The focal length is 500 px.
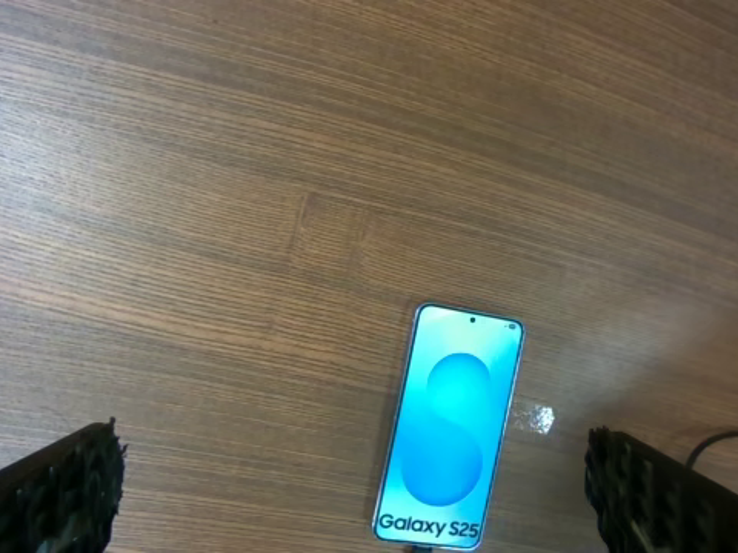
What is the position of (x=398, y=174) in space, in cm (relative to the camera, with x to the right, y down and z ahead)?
(1.8, -6.1, 29.9)

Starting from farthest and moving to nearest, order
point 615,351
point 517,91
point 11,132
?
point 615,351 → point 517,91 → point 11,132

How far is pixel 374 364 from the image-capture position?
0.983ft

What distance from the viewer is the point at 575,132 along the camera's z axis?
0.321 meters

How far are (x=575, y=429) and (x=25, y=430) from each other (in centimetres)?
32.8

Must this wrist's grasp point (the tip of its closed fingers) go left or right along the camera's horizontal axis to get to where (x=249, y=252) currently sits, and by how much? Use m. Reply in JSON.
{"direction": "left", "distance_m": 0.066}

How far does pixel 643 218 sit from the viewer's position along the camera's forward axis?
13.14 inches

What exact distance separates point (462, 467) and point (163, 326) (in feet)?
0.640

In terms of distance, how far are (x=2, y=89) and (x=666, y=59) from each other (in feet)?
1.312

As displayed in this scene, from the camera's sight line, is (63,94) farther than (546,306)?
No

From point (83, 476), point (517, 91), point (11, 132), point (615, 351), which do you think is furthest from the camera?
point (615, 351)

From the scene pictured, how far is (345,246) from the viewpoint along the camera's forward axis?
29.4 centimetres

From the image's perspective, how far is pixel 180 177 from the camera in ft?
0.898

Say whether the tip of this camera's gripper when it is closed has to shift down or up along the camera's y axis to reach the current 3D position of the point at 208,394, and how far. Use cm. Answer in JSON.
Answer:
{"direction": "down", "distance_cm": 3.3}

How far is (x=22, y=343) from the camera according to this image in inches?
10.24

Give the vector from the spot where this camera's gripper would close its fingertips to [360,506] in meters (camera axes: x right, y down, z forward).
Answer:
(-0.003, 0.106, 0.206)

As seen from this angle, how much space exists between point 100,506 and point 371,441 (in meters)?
0.226

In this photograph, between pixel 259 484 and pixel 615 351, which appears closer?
pixel 259 484

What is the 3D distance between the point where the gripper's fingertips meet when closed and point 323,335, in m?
0.199

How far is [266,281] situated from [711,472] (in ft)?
1.109

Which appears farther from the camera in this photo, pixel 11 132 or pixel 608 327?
pixel 608 327

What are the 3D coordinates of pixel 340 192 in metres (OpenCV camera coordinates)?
(-0.017, -0.049, 0.292)

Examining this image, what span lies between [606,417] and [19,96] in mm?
398

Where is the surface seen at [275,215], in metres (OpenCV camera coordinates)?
(-0.053, -0.035, 0.285)

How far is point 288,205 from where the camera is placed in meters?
0.286

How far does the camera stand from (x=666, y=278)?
1.113ft

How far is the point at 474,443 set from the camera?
305 mm
